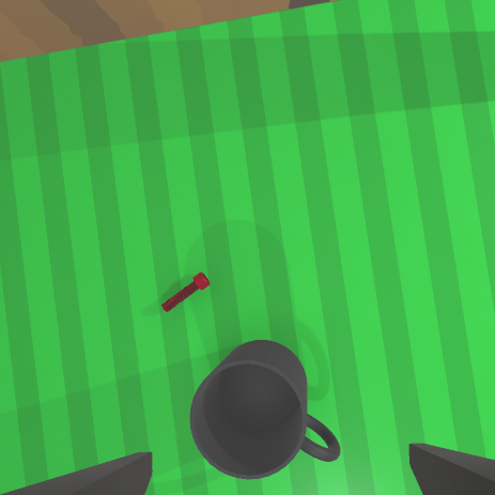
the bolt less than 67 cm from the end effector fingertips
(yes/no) Yes
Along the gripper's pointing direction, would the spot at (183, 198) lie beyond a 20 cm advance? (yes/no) Yes
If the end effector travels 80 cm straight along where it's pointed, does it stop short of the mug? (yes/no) No
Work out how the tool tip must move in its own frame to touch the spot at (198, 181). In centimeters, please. Left 7.6 cm, up 13.9 cm, forward 33.1 cm
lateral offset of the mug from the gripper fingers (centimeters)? Left 1.8 cm
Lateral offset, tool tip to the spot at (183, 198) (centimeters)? Left 9.0 cm
